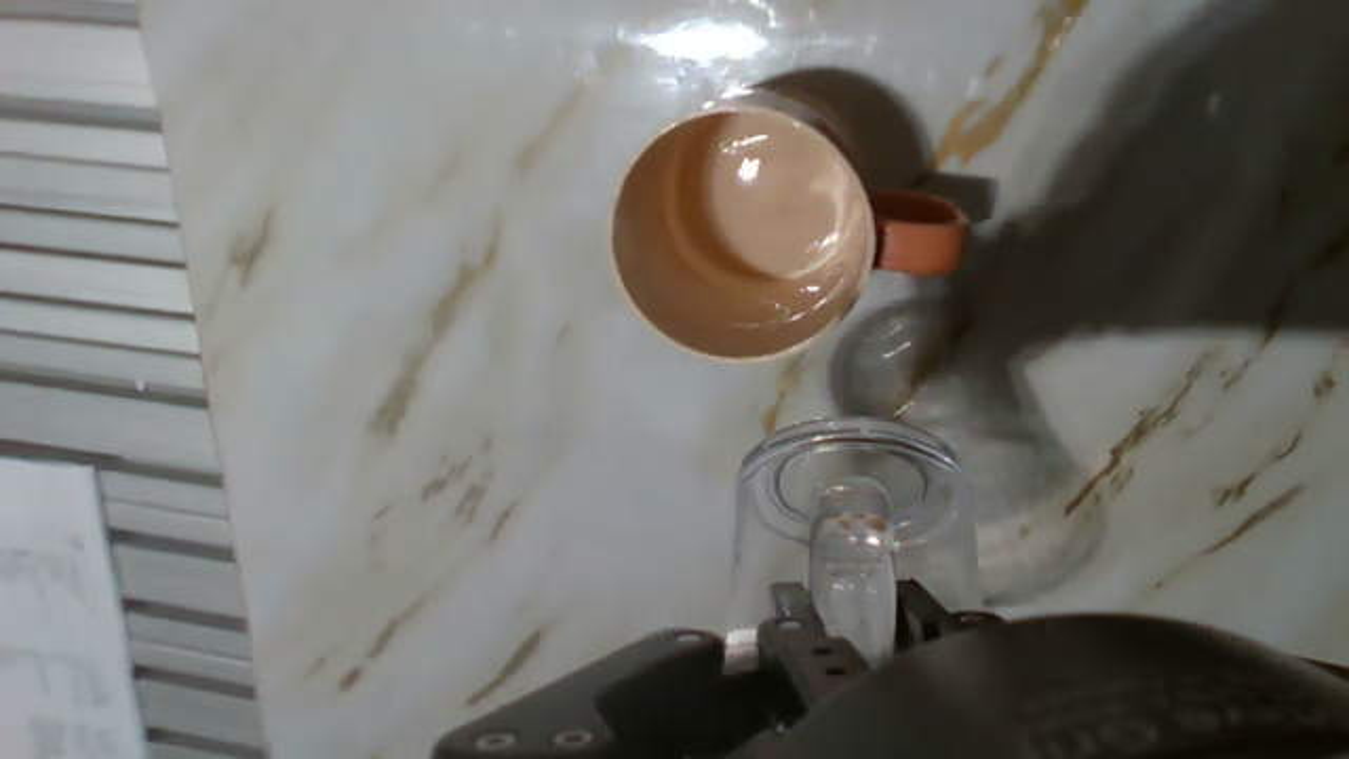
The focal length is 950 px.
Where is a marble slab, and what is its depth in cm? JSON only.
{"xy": [485, 445], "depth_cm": 45.7}
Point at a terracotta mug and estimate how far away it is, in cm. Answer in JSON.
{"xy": [755, 232], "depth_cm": 38.7}
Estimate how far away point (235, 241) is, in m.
0.45
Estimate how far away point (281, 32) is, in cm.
40.6
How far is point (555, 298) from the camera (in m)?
0.42
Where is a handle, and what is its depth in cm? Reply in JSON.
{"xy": [920, 220], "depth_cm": 30.9}
